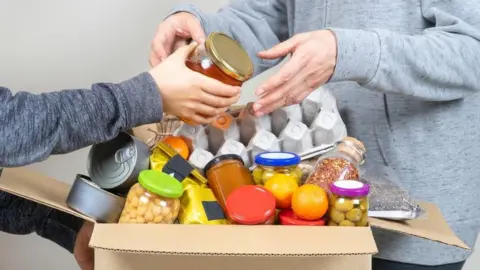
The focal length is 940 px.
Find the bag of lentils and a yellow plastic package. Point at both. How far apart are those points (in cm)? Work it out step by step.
Bag of lentils: at (388, 195), depth ≈ 133.3 cm
Yellow plastic package: at (192, 187), depth ≈ 133.0 cm
Offset in the image plane ≈ 27.9 cm
Depth offset = 133.3 - 133.0 = 0.3 cm
Distance = √(offset in the image plane² + depth offset²) = √(27.9² + 0.3²) = 27.9 cm
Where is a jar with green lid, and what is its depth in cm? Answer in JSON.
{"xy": [153, 199], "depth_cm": 125.9}
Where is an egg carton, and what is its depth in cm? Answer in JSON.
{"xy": [270, 131], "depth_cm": 151.2}
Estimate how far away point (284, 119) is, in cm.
150.6
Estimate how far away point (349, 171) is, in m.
1.357
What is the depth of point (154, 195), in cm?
126.0
